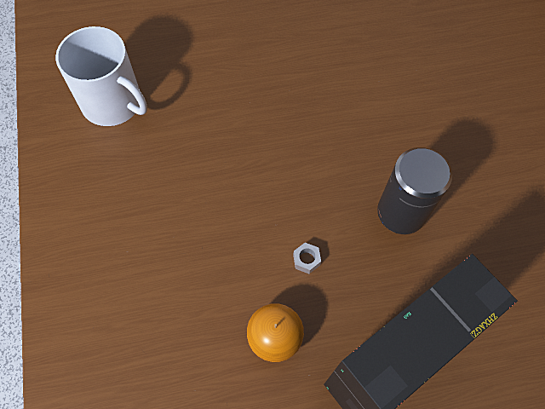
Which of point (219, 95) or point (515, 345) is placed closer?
point (515, 345)

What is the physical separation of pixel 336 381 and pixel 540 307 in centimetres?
30.1

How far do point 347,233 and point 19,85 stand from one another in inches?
20.72

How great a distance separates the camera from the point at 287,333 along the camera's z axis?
0.640 metres

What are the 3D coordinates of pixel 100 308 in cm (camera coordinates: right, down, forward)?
(-21.4, 12.9, 70.9)

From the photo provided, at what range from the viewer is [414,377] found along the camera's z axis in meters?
0.508

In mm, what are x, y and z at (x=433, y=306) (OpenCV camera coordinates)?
(150, 95, 534)

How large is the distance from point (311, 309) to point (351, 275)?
0.225ft

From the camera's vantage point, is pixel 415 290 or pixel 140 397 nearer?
pixel 140 397

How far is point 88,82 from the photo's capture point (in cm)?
72.1

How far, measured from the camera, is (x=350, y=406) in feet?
2.009

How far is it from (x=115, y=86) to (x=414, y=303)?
47.0cm

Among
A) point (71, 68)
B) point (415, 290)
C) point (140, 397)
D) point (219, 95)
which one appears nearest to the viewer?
point (140, 397)

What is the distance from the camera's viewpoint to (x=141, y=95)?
0.749 metres

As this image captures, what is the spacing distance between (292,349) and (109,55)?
478 millimetres

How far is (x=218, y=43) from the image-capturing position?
87.9cm

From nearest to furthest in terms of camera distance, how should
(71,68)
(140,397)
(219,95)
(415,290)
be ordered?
1. (140,397)
2. (415,290)
3. (71,68)
4. (219,95)

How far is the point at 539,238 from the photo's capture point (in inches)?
29.66

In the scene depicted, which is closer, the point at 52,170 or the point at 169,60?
the point at 52,170

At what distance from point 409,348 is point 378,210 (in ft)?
0.877

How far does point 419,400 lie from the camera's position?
0.669 meters

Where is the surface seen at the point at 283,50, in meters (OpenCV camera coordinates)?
(0.018, -0.235, 0.874)

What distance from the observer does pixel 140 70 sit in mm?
857
